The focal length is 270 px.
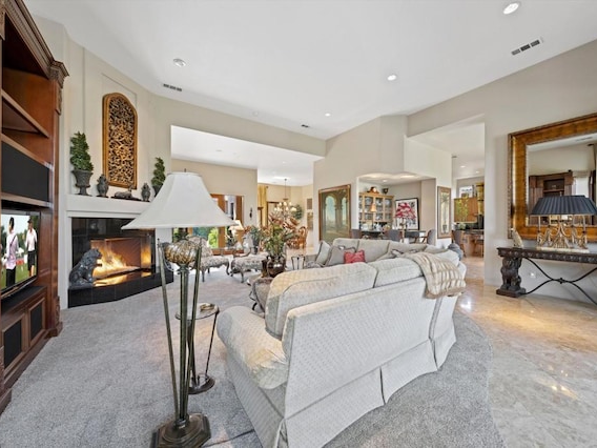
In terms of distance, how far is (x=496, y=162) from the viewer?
15.2 feet

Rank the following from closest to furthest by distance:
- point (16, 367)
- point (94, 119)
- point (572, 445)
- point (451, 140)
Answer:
point (572, 445) → point (16, 367) → point (94, 119) → point (451, 140)

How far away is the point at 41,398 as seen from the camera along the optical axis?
1.90m

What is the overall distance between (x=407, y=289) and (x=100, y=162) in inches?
192

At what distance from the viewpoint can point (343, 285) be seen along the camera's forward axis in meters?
1.46

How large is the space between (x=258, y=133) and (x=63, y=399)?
6.14 meters

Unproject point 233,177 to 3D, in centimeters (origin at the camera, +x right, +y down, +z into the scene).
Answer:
(-221, -163, 933)

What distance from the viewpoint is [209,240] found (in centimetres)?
923

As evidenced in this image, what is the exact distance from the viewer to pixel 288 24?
11.5 feet

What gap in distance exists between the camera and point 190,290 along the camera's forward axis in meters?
4.62

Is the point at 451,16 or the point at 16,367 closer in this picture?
the point at 16,367

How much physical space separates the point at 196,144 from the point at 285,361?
673 cm

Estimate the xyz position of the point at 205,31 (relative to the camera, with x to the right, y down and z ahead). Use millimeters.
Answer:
(-1250, -2621, 3657)

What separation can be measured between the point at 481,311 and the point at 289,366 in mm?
3364

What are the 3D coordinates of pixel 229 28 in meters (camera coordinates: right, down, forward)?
(-0.91, -2.62, 3.60)

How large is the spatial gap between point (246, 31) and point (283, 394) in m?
4.22

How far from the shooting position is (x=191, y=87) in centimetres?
528

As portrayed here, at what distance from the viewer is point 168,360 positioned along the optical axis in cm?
238

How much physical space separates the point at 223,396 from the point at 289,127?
21.9ft

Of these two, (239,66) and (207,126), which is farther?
(207,126)

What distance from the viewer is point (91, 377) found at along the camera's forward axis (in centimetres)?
215

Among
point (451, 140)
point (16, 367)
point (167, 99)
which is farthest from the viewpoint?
point (451, 140)

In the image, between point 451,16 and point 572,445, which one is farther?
point 451,16
